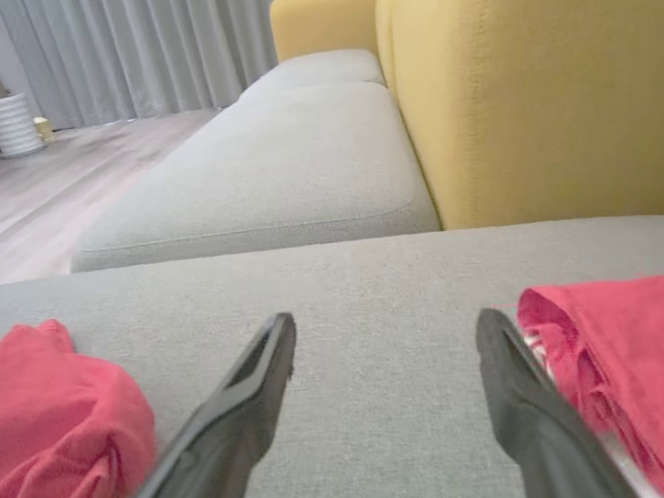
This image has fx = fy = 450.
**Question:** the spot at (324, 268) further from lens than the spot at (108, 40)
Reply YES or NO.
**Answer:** NO

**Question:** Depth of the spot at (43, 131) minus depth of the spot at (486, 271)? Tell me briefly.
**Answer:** About 3.161 metres further away.

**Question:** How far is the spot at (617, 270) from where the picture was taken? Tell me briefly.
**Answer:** 0.350 metres, roughly.

